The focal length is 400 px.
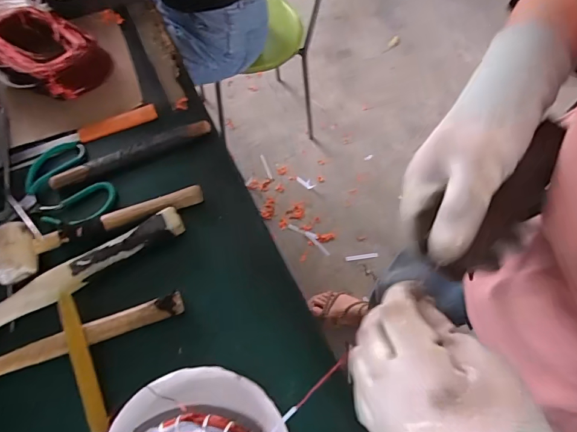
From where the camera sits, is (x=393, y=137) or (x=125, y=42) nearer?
(x=125, y=42)

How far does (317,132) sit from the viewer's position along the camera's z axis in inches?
63.35

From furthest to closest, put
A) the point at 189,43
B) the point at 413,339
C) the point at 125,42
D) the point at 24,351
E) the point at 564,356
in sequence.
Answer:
1. the point at 189,43
2. the point at 125,42
3. the point at 24,351
4. the point at 564,356
5. the point at 413,339

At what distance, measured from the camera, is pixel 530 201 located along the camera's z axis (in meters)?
0.266

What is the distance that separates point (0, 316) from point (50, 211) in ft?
0.470

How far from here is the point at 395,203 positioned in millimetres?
1453

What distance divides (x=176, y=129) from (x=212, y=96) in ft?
3.885

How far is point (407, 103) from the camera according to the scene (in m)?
1.690

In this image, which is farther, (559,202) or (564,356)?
(564,356)

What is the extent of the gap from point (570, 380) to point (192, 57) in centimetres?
98.4

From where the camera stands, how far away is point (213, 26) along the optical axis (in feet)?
3.168

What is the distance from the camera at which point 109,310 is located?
47.6 centimetres

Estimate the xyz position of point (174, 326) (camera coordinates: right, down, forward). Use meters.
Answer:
(-0.137, 0.133, 0.484)

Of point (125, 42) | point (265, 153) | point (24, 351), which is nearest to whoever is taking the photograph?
point (24, 351)

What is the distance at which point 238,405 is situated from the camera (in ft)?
1.412

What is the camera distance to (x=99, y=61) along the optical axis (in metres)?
0.638

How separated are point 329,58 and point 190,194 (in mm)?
1573

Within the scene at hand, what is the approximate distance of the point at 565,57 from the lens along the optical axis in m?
0.259

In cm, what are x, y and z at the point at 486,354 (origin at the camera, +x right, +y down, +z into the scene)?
(10.9, 7.6, 22.3)

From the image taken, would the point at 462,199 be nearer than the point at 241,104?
Yes

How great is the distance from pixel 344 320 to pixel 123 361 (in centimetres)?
83.0

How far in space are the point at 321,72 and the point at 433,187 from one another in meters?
1.603

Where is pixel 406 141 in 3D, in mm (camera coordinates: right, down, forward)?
(460, -290, 1575)
